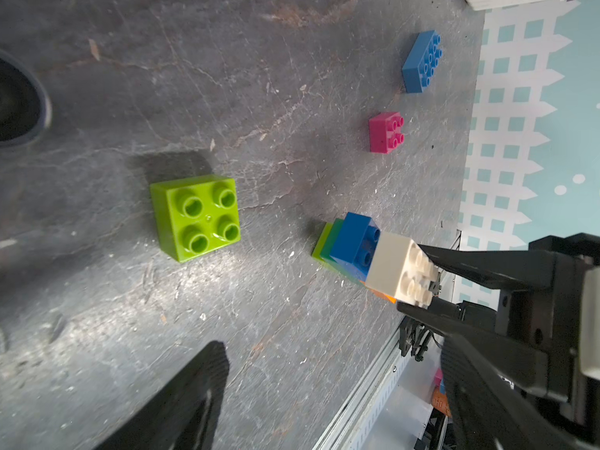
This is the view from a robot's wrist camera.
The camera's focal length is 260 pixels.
After rotating the photo 90 degrees clockwise, is the blue oblong plastic brick at pixel column 420, row 64 lower or higher than the lime green square brick at pixel column 196, row 211?
Answer:
lower
In a left-right flipped copy of this picture, which side would the lime green square brick at pixel column 196, row 211 be on relative to the blue oblong plastic brick at pixel column 420, row 64, left or right?
Answer:
right
If a gradient fades the image to black at its bottom edge, which of the pink brick at pixel column 386, row 136 or the lime green square brick at pixel column 196, row 211 would be dimmed more?
Answer:
the lime green square brick
